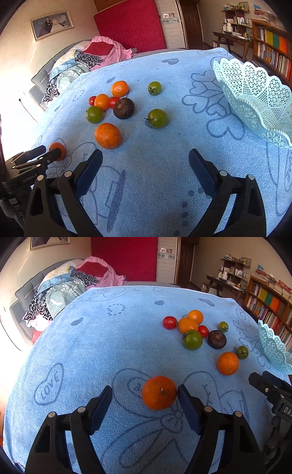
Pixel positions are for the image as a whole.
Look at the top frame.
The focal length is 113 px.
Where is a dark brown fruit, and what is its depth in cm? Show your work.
Pixel: (124, 108)
Endpoints: (118, 118), (130, 99)
Apparent span = sqrt((130 - 118)^2 + (118 - 99)^2) = 22 px
Physical span: about 3.9 cm
Depth = focal length * physical span / apparent span = 113 * 3.9 / 22 = 20.0 cm
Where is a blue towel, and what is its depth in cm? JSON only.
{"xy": [164, 182], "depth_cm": 11.2}
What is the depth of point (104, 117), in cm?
21.8
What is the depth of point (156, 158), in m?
0.136
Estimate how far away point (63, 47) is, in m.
1.463
